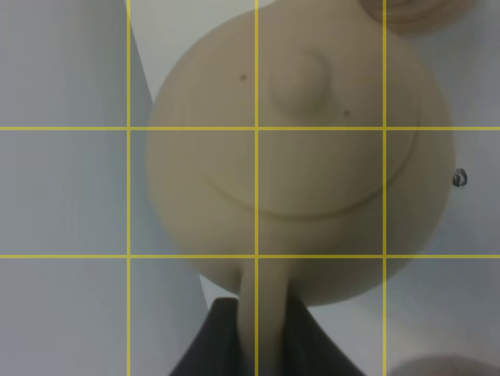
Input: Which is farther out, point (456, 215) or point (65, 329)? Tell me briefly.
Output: Point (65, 329) is the farther one.
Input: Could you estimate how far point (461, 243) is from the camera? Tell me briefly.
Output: Roughly 14.2 cm.
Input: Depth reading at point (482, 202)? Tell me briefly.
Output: Approximately 13.2 cm.
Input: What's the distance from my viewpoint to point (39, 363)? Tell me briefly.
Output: Around 25.0 cm.
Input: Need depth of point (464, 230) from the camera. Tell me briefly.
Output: Point (464, 230) sits about 14.0 cm away.
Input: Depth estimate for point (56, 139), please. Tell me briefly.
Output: 24.1 cm from the camera.
